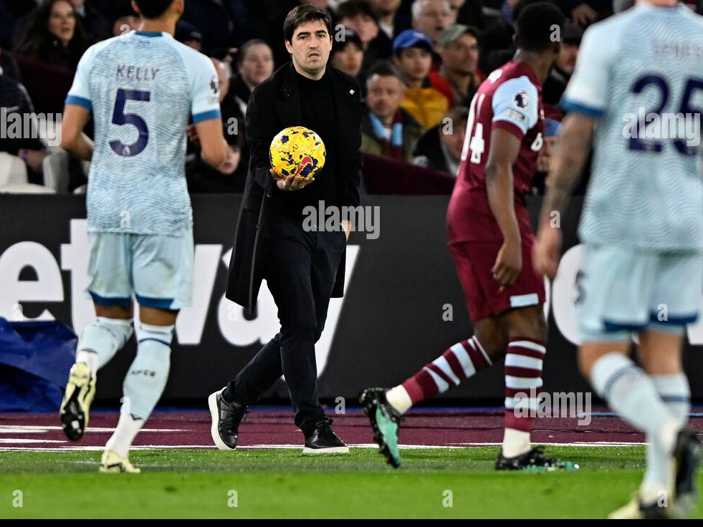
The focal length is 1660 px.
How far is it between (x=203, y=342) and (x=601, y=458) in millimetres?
4709

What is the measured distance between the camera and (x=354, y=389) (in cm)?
1318

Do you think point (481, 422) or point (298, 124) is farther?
point (481, 422)

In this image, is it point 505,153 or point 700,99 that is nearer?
point 700,99

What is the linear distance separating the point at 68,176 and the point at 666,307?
25.8 feet

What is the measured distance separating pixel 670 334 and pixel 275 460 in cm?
302

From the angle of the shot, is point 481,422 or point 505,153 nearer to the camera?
point 505,153

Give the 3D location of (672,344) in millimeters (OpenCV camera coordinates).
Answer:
(1253, 315, 6490)

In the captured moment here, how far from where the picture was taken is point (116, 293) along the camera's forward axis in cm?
789

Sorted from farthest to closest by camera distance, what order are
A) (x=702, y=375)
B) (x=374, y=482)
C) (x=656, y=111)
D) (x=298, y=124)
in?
(x=702, y=375) → (x=298, y=124) → (x=374, y=482) → (x=656, y=111)

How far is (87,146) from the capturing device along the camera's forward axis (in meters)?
8.12

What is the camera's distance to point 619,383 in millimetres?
6201

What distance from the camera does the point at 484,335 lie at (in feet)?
27.9

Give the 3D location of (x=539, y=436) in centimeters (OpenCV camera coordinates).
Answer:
(123, 113, 1084)

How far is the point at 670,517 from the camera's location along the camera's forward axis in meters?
6.17

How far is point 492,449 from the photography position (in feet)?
32.2

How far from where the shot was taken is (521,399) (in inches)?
322

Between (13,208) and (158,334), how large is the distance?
212 inches

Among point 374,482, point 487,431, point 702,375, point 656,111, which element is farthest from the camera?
point 702,375

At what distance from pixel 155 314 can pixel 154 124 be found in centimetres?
90

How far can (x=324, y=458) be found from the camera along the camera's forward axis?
29.3ft

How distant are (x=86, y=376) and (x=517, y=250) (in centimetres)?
216

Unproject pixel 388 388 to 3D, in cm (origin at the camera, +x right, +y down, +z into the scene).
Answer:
(29, 99, 1313)
